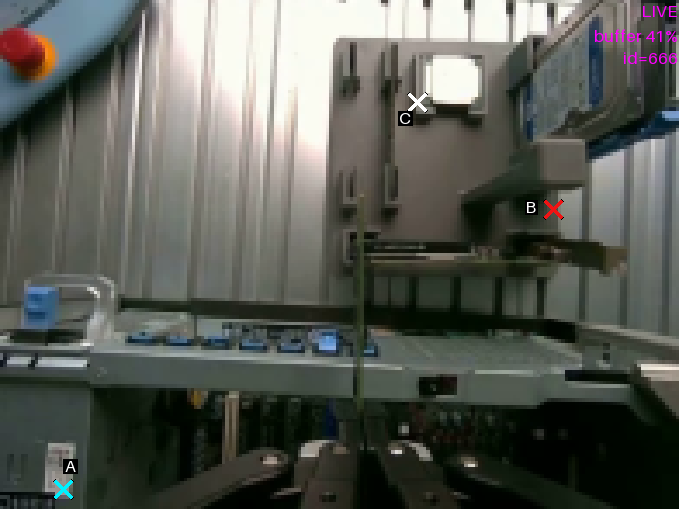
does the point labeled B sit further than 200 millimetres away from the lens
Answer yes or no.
Yes.
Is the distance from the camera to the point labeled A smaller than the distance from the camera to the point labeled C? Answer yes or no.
Yes.
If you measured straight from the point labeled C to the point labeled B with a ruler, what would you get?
157 millimetres.
